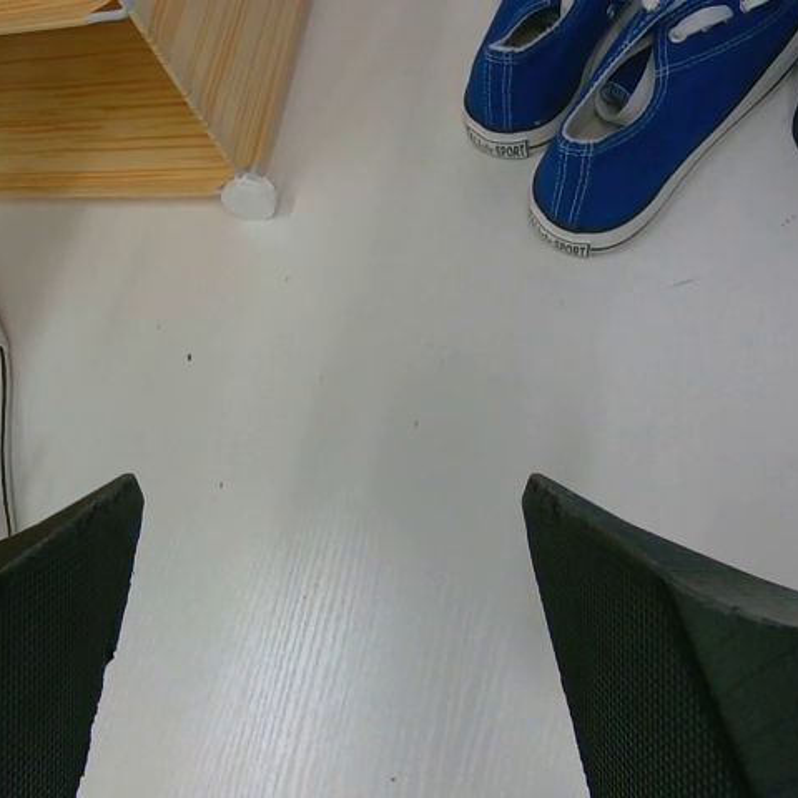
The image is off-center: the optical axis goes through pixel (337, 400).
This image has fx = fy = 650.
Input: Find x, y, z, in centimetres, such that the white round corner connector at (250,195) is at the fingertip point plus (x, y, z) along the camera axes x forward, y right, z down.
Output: 27.0, -5.5, -15.3
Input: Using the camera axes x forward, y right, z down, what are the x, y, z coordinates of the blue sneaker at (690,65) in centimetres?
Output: 33.3, 18.3, -17.4
